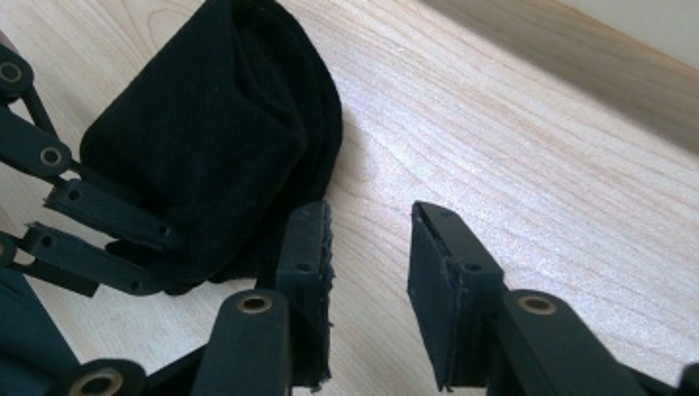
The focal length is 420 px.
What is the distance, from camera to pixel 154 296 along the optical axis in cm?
16.1

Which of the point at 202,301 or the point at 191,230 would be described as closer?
the point at 191,230

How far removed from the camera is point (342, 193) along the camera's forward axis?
154mm

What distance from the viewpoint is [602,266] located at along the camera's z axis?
0.417 ft

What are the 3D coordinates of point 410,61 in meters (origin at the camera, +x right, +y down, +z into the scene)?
(0.023, -0.051, 0.161)

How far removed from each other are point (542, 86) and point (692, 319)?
0.268ft

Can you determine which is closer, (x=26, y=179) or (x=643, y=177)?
(x=643, y=177)

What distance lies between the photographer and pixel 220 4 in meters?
0.116

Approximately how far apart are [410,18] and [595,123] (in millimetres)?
77

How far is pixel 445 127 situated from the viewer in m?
0.151

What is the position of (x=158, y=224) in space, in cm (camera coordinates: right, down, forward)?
(-5.8, 0.8, 12.6)

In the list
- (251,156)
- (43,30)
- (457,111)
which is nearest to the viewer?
(251,156)

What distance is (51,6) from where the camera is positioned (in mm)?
226

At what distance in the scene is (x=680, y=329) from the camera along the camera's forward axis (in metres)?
0.118

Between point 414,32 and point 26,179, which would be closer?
point 414,32

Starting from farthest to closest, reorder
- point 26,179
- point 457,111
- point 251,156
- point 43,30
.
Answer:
point 43,30, point 26,179, point 457,111, point 251,156

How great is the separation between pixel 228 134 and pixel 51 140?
0.152 feet

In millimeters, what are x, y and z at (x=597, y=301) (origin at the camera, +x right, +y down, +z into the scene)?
(72, 31, 125)

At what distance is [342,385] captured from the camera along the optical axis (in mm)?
135

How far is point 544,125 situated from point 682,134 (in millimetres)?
38

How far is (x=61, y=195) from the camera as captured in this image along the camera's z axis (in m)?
0.113

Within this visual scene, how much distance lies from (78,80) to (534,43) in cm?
20.6

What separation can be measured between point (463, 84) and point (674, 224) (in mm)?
78
